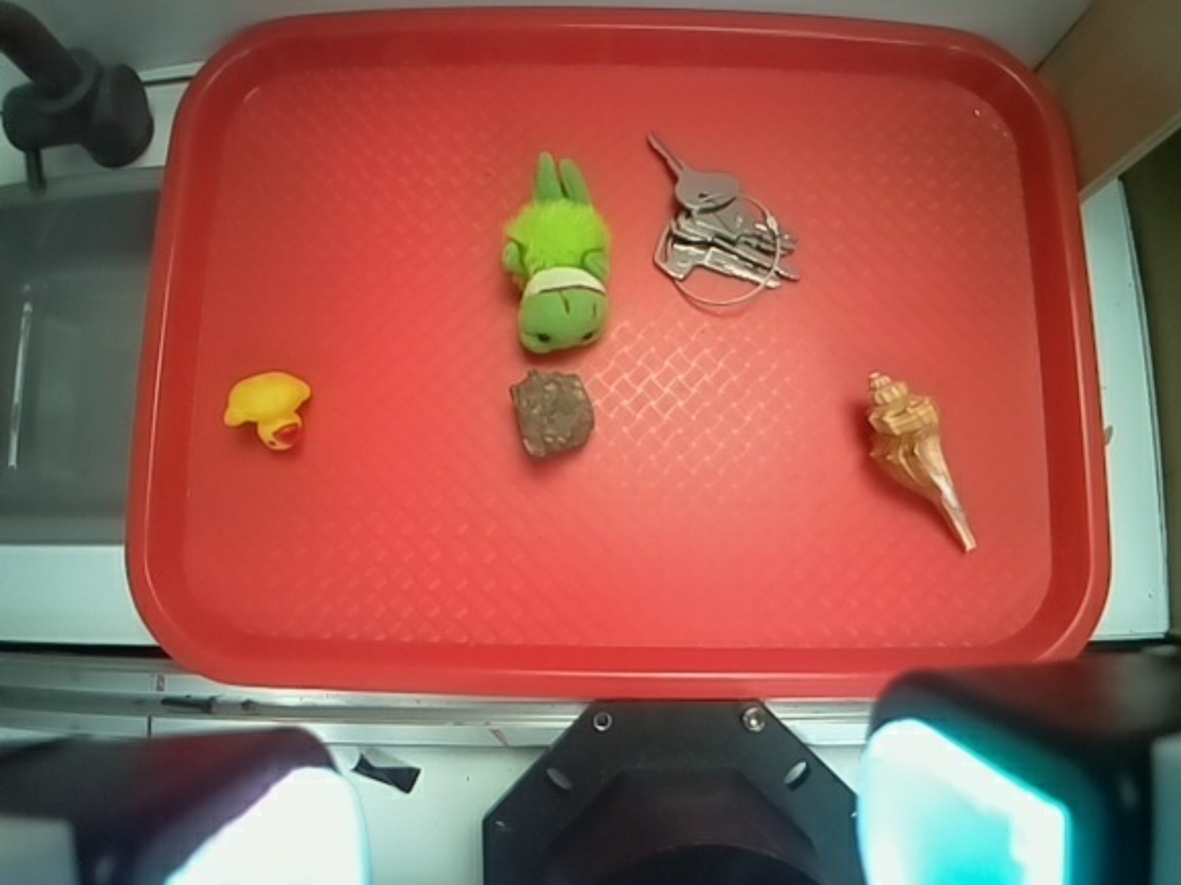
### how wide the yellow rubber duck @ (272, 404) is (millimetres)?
30 mm.

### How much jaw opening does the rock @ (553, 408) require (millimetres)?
31 mm.

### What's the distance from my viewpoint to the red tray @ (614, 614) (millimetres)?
283 mm.

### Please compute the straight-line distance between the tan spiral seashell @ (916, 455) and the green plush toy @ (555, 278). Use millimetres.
160 mm.

